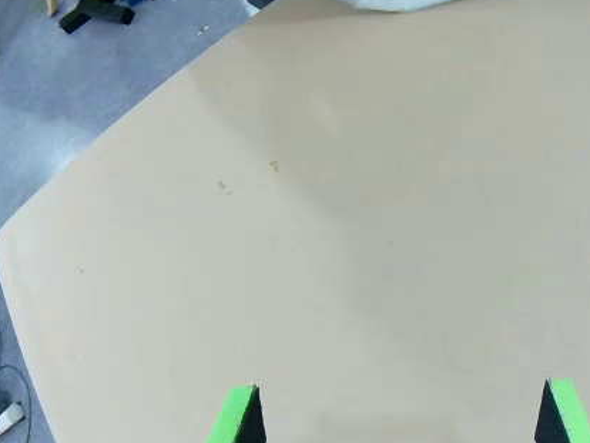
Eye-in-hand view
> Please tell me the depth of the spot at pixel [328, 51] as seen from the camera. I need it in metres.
0.521
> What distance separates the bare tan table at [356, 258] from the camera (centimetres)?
44.6
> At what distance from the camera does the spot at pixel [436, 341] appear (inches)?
15.9
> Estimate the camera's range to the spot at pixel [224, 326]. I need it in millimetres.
468
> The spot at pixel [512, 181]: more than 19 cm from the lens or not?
yep
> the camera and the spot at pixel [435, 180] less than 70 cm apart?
yep
